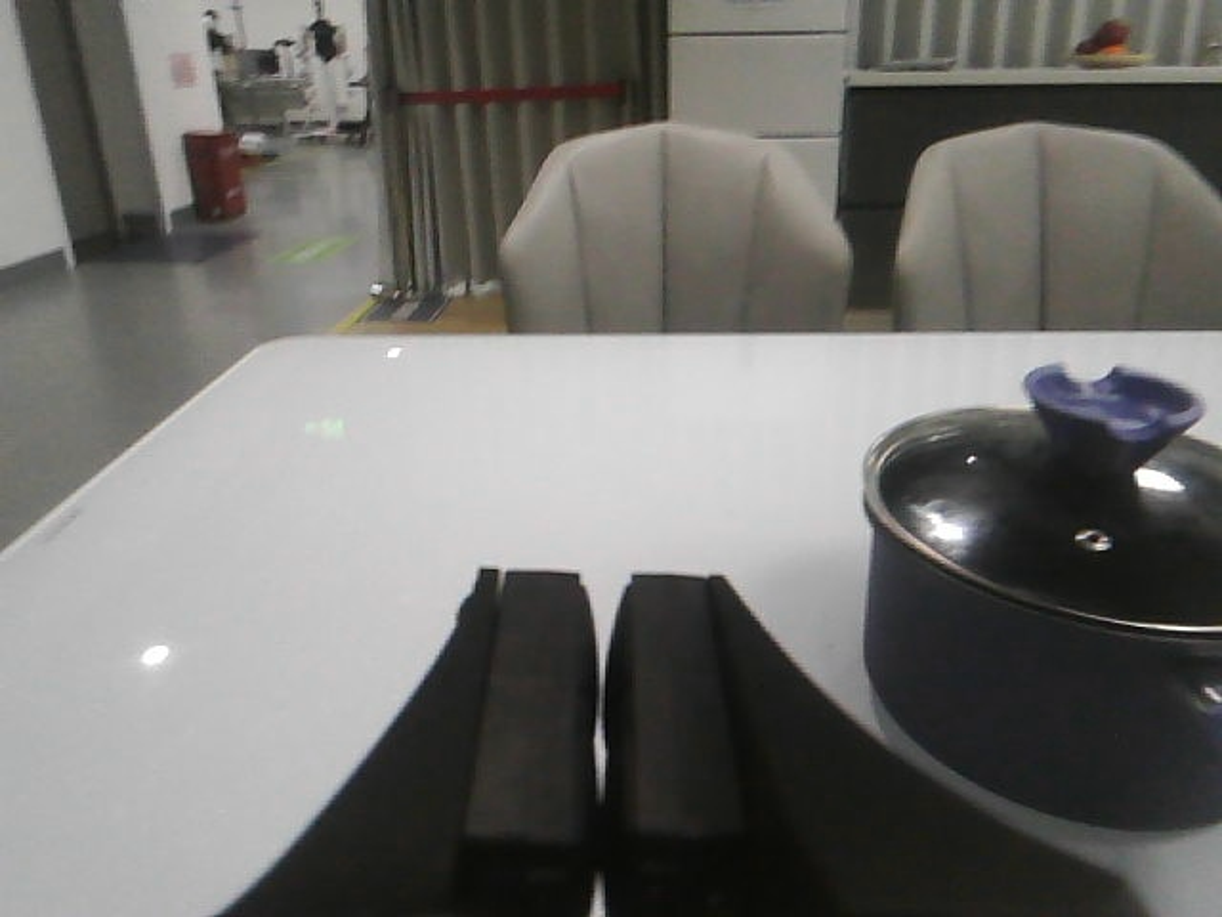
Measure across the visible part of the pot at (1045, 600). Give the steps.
Actual size ≈ 16.1 cm
Opposite edges: (1043, 367), (1043, 810)
Size in pixels = 810 - 367 = 443 px
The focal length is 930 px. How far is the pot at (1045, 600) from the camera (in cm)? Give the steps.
Depth = focal length × actual size / size in pixels = 930 × 16.1 / 443 = 33.8 cm
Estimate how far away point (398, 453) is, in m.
0.651
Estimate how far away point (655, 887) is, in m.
0.077
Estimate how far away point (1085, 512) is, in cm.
34.0
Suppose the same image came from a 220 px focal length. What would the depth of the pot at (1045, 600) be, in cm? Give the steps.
Depth = focal length × actual size / size in pixels = 220 × 16.1 / 443 = 8.0 cm
